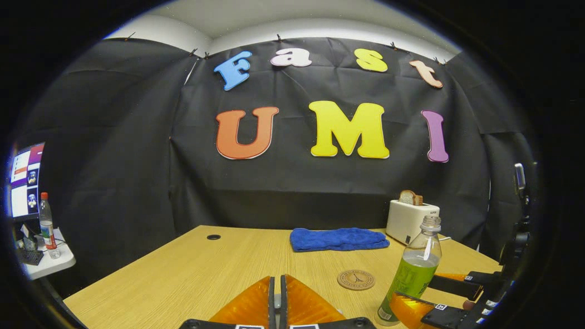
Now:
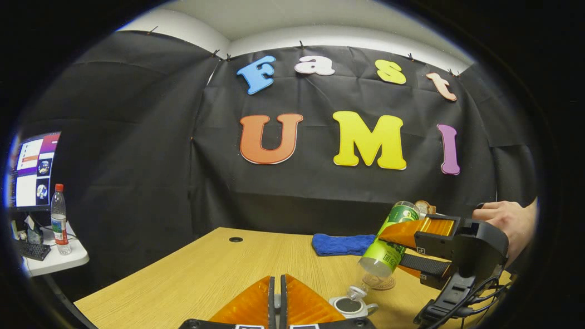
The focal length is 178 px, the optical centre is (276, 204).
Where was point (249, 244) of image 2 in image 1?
[226, 241]
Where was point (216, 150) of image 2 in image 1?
[193, 148]
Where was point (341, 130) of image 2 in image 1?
[318, 120]
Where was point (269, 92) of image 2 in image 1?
[245, 86]
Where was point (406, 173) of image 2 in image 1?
[389, 162]
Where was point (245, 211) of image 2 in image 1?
[224, 208]
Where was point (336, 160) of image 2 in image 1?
[314, 151]
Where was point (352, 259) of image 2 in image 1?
[331, 255]
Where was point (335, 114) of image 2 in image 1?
[311, 105]
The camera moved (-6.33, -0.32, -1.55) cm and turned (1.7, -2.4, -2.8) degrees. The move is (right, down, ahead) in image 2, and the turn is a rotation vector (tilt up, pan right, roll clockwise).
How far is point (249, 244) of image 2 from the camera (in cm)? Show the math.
Match in image 1: (226, 241)
Lens distortion: too large to triangulate
Depth by eye ≈ 63.5 cm
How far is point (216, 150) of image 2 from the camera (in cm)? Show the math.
Match in image 1: (193, 148)
Lens distortion: too large to triangulate
Depth by eye ≈ 85.0 cm
